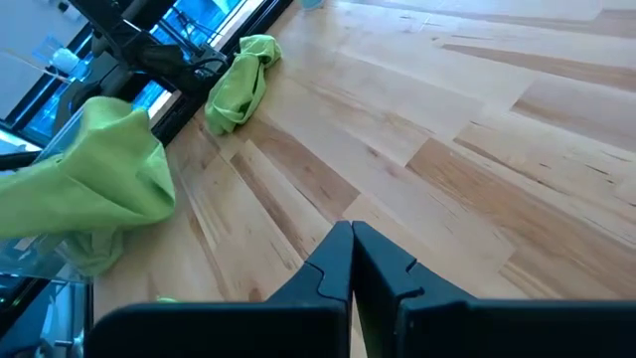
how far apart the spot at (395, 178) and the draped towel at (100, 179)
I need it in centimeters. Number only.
37.2
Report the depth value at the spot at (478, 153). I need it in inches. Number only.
10.6
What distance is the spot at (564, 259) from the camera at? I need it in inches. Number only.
8.0
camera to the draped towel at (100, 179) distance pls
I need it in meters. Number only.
0.414
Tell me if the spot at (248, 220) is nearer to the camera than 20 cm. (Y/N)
N
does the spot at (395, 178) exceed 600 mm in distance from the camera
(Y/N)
N
